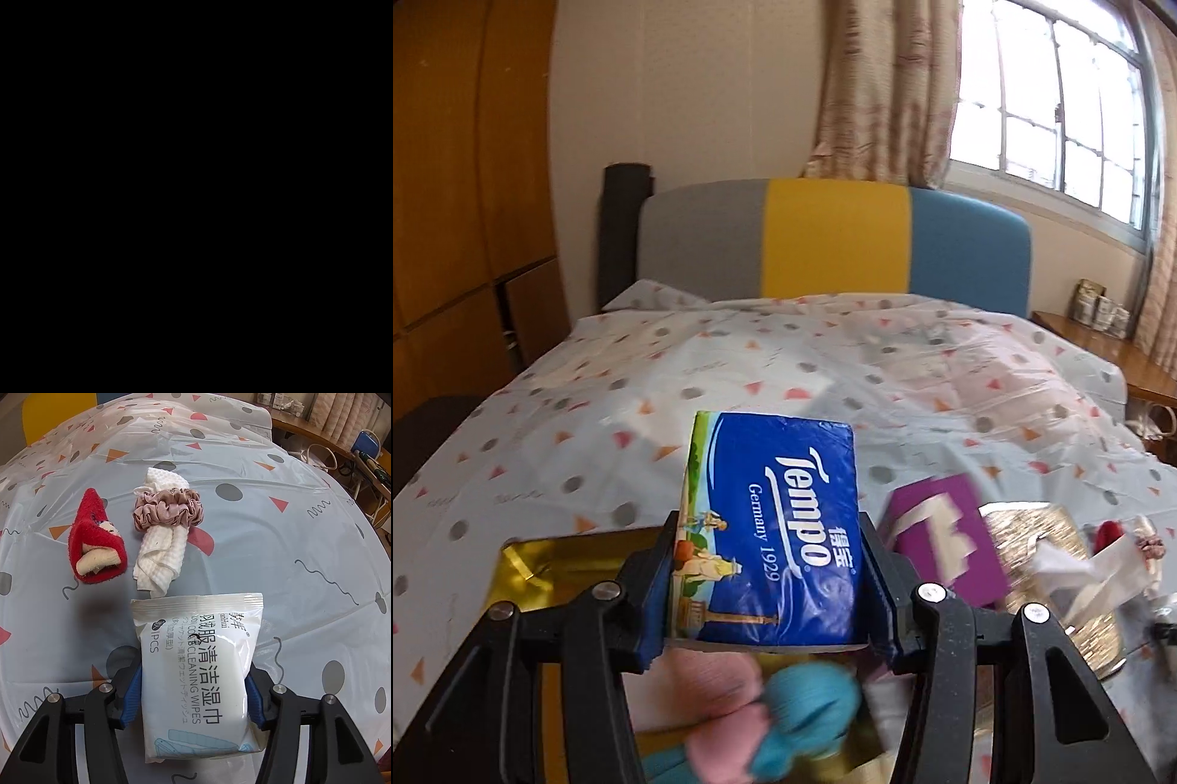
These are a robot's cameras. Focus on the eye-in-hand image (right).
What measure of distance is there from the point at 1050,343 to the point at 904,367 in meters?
0.403

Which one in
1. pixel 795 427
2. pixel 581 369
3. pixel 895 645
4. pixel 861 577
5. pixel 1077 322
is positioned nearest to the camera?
pixel 895 645

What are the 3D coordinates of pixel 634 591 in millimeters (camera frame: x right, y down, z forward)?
(-33, 44, 68)

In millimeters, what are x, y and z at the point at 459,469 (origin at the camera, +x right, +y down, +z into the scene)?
(-496, 107, 394)

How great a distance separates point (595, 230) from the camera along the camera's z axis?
118.8 centimetres

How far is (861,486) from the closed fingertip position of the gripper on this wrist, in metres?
0.303

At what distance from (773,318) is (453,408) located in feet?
2.476

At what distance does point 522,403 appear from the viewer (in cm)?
54.9

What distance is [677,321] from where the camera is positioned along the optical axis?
801 mm

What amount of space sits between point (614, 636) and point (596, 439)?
1.492 feet

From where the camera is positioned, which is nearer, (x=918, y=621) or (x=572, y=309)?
(x=918, y=621)

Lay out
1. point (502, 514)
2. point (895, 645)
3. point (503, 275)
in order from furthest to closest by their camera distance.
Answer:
point (503, 275) > point (502, 514) > point (895, 645)

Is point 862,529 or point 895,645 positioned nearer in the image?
point 895,645

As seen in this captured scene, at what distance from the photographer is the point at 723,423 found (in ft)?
0.361

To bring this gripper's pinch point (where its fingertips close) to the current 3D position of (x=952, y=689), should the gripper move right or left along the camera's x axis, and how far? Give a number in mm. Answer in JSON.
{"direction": "right", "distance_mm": 36}

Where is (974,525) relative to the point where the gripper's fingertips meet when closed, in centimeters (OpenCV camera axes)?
(12.2, 3.2, 6.3)

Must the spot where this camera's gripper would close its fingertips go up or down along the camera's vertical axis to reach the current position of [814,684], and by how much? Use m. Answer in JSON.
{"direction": "down", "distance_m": 0.124}

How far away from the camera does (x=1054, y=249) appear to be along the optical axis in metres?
1.038

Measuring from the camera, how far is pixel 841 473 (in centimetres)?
10.5

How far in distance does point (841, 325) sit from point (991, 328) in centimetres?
35.2

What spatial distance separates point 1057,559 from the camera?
18.3 centimetres

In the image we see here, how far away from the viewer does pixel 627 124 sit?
97.8 cm

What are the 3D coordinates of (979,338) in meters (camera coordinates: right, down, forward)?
(0.395, -0.114, 0.675)

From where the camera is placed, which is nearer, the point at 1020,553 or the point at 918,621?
the point at 918,621

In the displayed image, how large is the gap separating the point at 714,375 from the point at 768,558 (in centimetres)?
49.4

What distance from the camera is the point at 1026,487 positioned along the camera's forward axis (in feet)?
1.319

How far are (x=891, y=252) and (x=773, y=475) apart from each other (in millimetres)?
922
